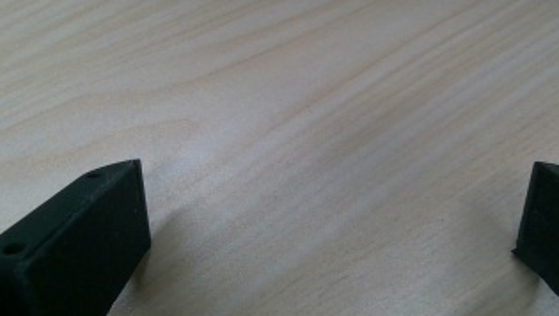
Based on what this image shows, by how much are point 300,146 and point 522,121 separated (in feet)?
0.214

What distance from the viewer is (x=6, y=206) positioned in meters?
0.108

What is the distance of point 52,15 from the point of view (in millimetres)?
137

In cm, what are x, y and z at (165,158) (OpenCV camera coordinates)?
(-3.2, 0.0, 11.1)

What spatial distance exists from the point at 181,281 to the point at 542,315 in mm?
86

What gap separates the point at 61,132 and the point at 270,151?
0.063m

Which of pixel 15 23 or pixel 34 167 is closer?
pixel 34 167

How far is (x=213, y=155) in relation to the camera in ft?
0.361

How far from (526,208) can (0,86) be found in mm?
153

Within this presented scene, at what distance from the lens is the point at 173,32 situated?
0.131 m

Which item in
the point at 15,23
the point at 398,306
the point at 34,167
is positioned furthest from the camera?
the point at 15,23

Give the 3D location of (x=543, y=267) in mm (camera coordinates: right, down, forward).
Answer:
(57, 23, 79)

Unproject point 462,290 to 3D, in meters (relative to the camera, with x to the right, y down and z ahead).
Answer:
(0.044, 0.032, 0.091)

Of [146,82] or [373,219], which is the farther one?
[146,82]

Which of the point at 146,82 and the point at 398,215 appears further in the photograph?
the point at 146,82

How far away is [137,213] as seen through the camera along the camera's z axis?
8.3cm

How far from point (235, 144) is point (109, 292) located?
0.167ft

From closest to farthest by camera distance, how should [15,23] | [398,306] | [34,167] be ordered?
[398,306]
[34,167]
[15,23]

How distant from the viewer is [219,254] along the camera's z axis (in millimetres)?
98

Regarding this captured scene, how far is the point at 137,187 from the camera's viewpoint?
0.083m

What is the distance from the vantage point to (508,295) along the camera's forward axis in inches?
3.52

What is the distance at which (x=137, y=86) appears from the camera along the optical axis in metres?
0.122

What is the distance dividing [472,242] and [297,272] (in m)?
0.045
